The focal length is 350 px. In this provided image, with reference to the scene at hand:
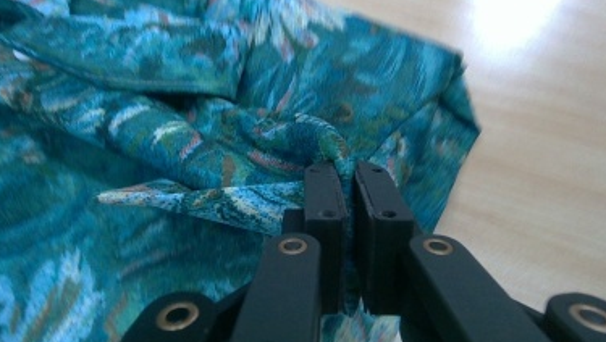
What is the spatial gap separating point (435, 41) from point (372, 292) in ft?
0.600

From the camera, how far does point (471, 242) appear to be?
0.138m

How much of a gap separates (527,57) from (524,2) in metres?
0.061

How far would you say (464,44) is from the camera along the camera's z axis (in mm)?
209

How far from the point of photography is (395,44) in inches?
7.56

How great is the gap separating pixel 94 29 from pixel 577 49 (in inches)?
10.72

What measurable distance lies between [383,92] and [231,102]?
76mm

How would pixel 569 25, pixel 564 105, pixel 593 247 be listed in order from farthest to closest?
1. pixel 569 25
2. pixel 564 105
3. pixel 593 247

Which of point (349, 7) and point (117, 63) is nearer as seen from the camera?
point (117, 63)

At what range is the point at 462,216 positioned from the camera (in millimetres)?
145

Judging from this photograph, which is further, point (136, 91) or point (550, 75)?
point (550, 75)

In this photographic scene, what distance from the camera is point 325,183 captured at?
0.093m

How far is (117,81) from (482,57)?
19.6cm

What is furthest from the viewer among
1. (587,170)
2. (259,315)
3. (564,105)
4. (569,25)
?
(569,25)

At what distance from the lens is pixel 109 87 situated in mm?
164

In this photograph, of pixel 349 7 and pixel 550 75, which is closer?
pixel 550 75

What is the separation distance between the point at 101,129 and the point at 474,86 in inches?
7.27

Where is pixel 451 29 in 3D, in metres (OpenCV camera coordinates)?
(0.093, -0.089, 0.217)

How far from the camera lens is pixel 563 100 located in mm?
182

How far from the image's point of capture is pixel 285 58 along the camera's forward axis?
187mm

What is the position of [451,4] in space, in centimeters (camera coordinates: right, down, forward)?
(10.0, -11.3, 23.3)

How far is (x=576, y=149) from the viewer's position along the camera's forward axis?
16.4 cm

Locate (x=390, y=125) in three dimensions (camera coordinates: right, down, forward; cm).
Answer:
(4.1, -2.2, 16.5)
